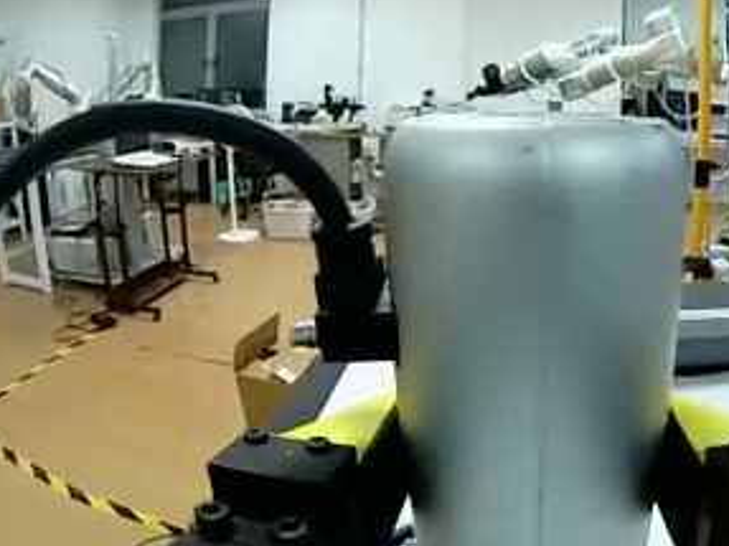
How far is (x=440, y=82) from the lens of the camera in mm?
4834

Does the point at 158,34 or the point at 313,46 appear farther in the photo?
the point at 158,34

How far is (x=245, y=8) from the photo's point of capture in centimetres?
534.5

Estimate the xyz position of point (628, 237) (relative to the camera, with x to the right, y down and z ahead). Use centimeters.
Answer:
(3.8, -0.5, 7.1)

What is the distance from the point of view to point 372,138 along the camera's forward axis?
4316mm

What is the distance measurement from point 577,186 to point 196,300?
9.576ft

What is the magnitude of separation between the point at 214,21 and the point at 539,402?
634.9 centimetres

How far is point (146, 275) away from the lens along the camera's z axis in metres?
3.01

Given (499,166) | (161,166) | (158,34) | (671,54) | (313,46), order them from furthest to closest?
(158,34) → (313,46) → (161,166) → (671,54) → (499,166)

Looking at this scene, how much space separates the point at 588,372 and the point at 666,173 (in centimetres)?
3.3

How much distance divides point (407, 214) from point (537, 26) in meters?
5.19

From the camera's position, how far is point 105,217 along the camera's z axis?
2.63 m

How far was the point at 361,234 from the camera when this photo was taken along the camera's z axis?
0.10m

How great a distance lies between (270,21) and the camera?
526.2 cm

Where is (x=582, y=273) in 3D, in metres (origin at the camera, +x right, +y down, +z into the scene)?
(0.031, 0.000, 0.072)

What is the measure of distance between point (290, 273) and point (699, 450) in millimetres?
3193

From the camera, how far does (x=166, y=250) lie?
319.4 cm

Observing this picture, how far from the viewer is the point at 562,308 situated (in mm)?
74

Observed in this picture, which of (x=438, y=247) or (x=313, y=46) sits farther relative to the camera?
(x=313, y=46)

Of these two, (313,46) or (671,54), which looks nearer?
(671,54)

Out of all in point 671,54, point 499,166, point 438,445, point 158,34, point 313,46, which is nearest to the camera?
point 499,166

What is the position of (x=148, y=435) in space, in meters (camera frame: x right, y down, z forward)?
(-0.753, 0.540, 1.648)

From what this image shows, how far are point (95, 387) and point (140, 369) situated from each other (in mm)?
224
